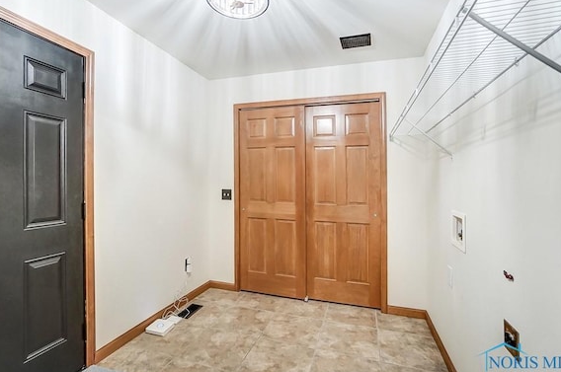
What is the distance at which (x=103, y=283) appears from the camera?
78.6 inches

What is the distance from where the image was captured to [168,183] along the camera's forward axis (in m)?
2.68

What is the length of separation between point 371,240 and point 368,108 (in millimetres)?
1351

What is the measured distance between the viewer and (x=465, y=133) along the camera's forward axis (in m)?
1.66

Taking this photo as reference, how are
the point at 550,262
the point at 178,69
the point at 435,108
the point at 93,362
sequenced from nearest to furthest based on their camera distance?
the point at 550,262 < the point at 93,362 < the point at 435,108 < the point at 178,69

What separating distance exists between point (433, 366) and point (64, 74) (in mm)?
3188

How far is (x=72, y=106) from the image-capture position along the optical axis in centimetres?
177

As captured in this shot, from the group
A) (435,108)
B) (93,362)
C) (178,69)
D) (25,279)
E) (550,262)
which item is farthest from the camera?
(178,69)

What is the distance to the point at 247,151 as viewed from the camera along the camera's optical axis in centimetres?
322

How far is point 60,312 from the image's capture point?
1729mm

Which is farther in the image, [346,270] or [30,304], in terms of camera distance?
[346,270]

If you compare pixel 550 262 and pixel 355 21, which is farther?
pixel 355 21

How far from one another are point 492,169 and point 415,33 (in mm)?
1493

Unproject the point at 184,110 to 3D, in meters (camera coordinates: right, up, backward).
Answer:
(-1.03, 0.81, -2.89)

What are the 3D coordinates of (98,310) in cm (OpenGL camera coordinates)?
(-130, -89, -196)

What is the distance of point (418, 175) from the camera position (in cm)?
273

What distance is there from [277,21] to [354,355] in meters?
2.58

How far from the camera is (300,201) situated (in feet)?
10.0

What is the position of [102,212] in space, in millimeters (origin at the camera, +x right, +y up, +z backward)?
(-1298, -192, -1983)

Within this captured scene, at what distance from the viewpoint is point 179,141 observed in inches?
111

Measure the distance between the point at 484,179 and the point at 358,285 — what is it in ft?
6.06

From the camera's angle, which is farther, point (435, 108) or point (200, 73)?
point (200, 73)

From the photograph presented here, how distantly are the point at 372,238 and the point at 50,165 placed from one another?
2717mm
